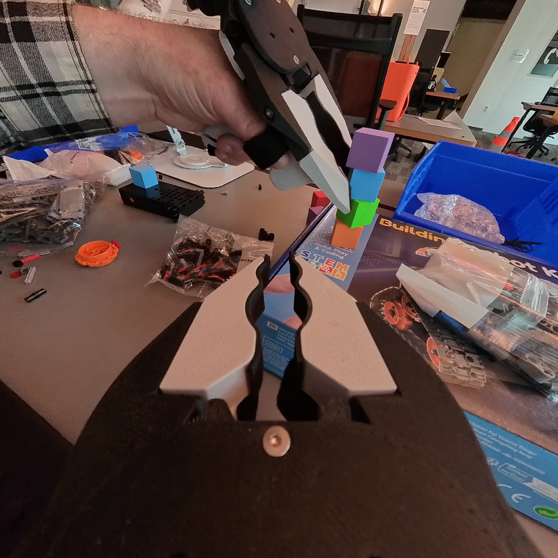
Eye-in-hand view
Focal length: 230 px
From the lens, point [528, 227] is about 403 millimetres away.
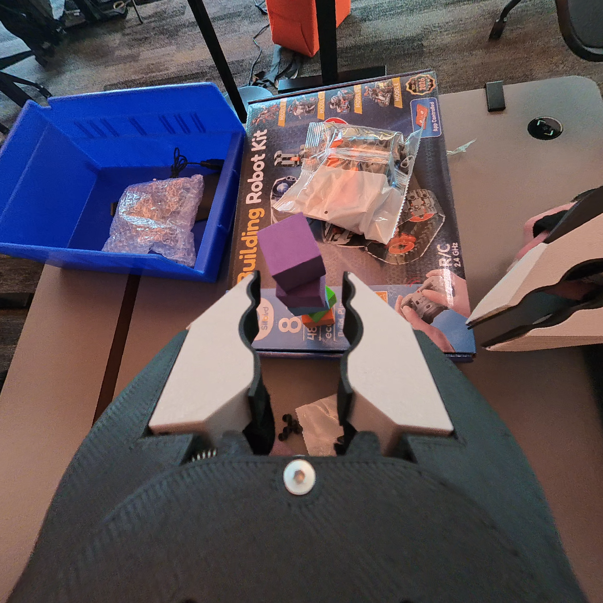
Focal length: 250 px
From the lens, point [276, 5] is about 1285 millimetres away.
